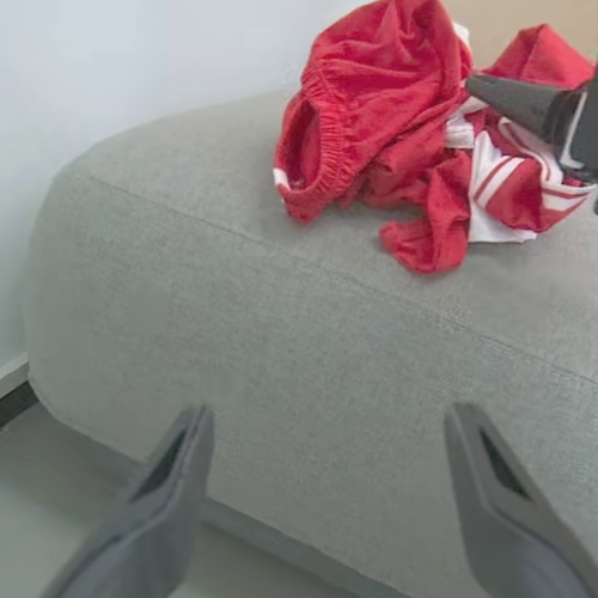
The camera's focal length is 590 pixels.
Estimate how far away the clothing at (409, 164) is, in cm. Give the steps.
Physical size ≈ 18.4 cm
Edge pixels: (315, 42), (468, 241)
Size in pixels = √((468 − 315)² + (241 − 42)²) = 251 px
Distance from the camera = focal length × physical size / size in pixels = 590 × 18.4 / 251 = 43.3 cm
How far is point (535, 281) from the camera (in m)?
0.394
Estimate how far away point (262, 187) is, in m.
0.430
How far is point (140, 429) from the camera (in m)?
0.479
